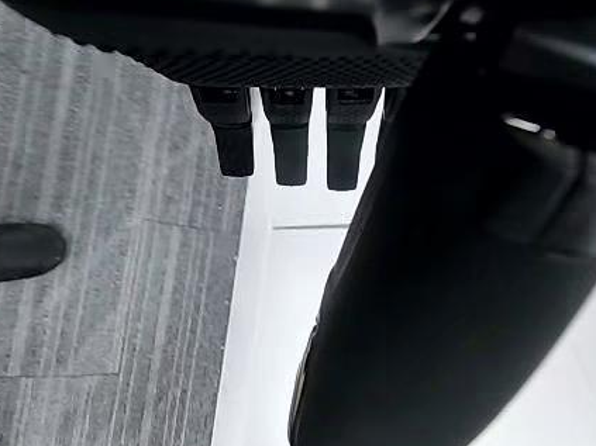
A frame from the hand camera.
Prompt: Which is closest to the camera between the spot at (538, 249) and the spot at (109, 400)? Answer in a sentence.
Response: The closer one is the spot at (538, 249).

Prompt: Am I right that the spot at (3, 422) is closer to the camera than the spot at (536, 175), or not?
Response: no

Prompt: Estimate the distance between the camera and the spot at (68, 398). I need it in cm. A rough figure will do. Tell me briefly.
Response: About 57 centimeters.

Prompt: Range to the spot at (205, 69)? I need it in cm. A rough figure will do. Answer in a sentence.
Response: Its depth is about 7 centimeters.

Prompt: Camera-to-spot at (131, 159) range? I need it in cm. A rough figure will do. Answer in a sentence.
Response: I'd say 61 centimeters.

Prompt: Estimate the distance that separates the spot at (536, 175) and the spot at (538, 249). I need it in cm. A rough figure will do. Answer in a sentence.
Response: I get 1 centimeter.

